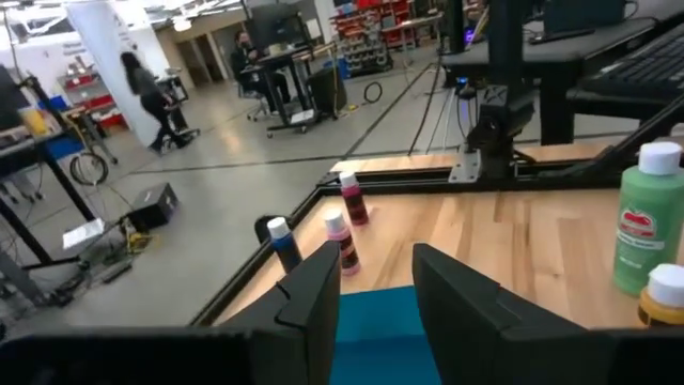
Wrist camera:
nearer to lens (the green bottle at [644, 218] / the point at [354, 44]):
green bottle at [644, 218]
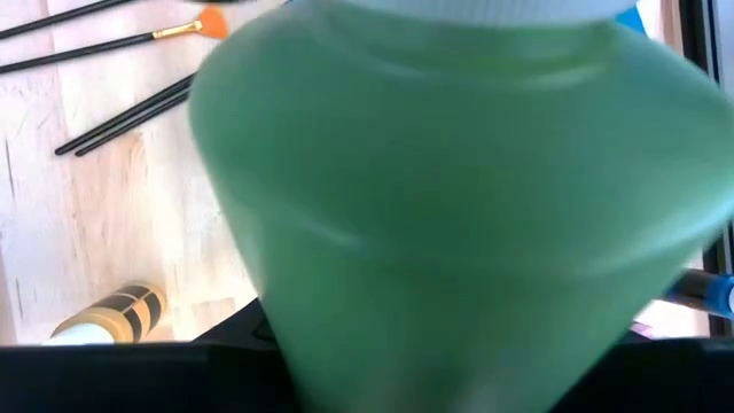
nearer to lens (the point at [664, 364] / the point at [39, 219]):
point at [664, 364]
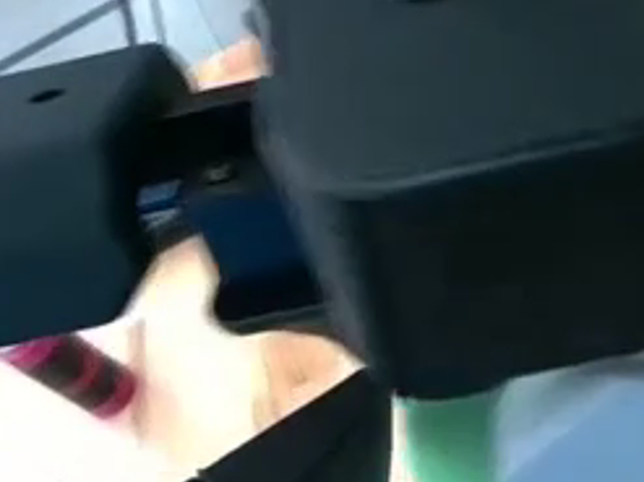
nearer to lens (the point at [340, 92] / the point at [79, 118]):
point at [340, 92]
